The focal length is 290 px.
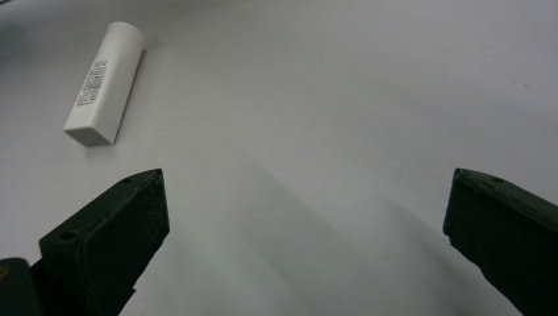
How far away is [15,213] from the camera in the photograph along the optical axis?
0.154 m

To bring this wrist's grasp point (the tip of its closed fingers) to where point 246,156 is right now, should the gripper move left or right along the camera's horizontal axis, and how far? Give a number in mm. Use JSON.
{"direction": "left", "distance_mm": 25}

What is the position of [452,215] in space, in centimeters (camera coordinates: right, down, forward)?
(5.0, 1.7, 8.2)

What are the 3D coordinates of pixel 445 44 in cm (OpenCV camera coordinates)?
(9.6, -6.5, 16.4)

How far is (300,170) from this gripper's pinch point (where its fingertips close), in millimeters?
25

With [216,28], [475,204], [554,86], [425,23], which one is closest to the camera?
[475,204]

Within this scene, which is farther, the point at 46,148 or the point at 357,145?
the point at 46,148

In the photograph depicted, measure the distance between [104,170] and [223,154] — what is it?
0.228 ft

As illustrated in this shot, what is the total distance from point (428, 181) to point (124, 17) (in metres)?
0.267

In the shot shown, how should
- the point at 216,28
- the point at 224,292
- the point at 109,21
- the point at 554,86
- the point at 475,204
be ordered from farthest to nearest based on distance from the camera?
1. the point at 109,21
2. the point at 216,28
3. the point at 554,86
4. the point at 224,292
5. the point at 475,204

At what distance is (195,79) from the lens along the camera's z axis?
7.32 inches

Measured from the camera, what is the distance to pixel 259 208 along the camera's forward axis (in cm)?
13.1

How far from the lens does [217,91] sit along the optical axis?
0.176m

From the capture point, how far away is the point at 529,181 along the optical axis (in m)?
0.116

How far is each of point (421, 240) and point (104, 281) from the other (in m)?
0.107

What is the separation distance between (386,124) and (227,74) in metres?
0.102

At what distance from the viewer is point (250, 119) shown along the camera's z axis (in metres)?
0.160

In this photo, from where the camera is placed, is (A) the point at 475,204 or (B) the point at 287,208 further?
(B) the point at 287,208

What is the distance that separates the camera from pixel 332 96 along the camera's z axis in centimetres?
15.8

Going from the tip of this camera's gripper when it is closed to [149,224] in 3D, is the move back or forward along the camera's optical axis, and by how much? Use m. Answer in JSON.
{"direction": "back", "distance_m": 0.034}

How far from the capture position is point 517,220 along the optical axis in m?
0.063

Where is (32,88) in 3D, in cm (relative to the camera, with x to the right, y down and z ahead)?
(-18.6, -5.2, 21.5)

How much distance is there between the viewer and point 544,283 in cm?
5.9

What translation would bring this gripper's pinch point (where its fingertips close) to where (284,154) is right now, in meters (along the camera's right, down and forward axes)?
(-0.006, -0.008, 0.031)

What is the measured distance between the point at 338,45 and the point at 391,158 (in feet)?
0.281

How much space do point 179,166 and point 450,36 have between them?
0.171m

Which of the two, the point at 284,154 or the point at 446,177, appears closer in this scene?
the point at 446,177
